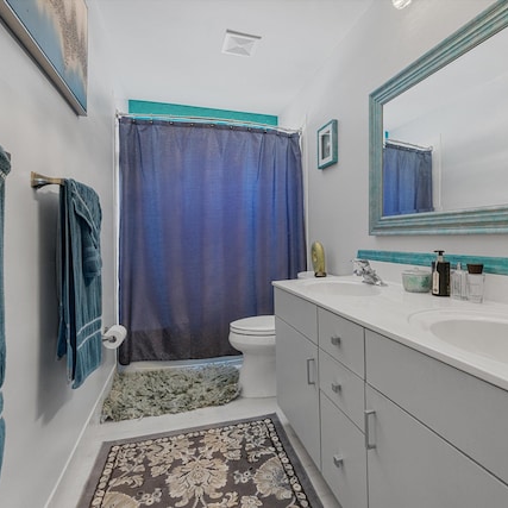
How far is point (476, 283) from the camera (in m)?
1.083
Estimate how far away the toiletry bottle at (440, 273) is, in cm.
119.9
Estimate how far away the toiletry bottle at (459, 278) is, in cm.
114.2
